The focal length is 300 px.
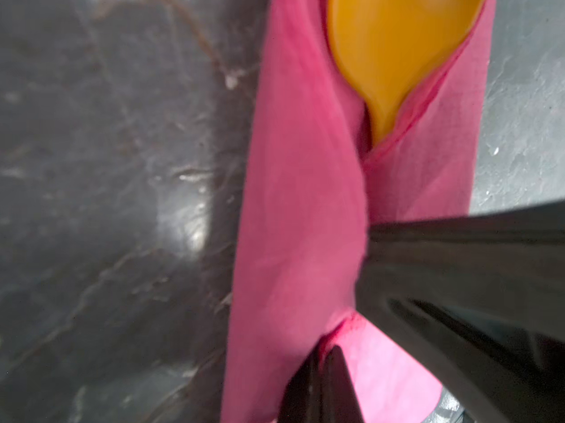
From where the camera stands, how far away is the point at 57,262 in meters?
0.055

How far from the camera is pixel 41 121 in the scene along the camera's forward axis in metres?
0.048

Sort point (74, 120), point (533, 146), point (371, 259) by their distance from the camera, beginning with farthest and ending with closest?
point (533, 146), point (371, 259), point (74, 120)

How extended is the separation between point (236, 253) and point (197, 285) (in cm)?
1.1

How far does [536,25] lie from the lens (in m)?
0.122

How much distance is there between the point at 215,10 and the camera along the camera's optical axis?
5.4cm

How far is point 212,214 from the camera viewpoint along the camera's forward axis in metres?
0.067

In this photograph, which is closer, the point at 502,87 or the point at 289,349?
the point at 289,349

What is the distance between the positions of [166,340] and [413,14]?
0.089 meters

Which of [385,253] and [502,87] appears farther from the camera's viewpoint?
[502,87]

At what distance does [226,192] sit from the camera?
67 mm

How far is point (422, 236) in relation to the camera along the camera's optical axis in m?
0.067

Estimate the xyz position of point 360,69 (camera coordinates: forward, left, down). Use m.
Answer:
(0.067, -0.019, -0.031)

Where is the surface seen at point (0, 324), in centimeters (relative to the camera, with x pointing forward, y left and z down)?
(5.4, 4.4, 1.6)

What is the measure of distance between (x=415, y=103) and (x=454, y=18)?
0.79 inches

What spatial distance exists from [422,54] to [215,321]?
80 mm

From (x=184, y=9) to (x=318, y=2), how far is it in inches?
1.06

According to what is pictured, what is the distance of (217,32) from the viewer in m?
0.056

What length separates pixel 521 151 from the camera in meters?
0.158

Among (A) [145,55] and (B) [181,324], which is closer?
(A) [145,55]

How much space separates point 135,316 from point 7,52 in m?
0.046

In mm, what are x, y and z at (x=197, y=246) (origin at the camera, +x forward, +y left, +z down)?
(68, 18, 7)

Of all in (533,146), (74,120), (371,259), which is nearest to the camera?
(74,120)
